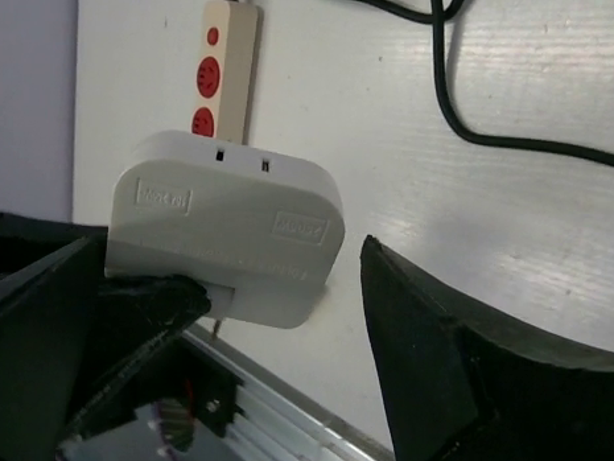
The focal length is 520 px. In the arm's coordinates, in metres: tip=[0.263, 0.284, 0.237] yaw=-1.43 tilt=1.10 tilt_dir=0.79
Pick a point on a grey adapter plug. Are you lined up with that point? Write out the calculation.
Grey adapter plug: at (244, 219)
Where the gripper would land if it went straight down: (544, 199)
Offset right in the image: about 0.010 m (as if seen from straight overhead; perspective puts the point's pixel left of the landing spot)
Offset up in the image: about 0.011 m (as if seen from straight overhead; perspective puts the point's pixel below the landing spot)
Image right, in the arm's axes = (cos(yaw), sin(yaw)) = (cos(-1.43), sin(-1.43)) = (0.140, -0.990)
Image up, in the arm's axes = (-sin(yaw), cos(yaw)) = (0.990, 0.140)
Move = offset right * image right + offset up * image up = 0.010 * (0.140, -0.990) + 0.011 * (0.990, 0.140) = (0.012, -0.008) m
Goal = tip + move = (0.263, 0.284) + (0.012, -0.008) = (0.275, 0.276) m
Length of the move = sqrt(0.012^2 + (-0.008)^2) = 0.014 m
Lined up (within 0.02 m)? 0.014 < 0.02, so yes
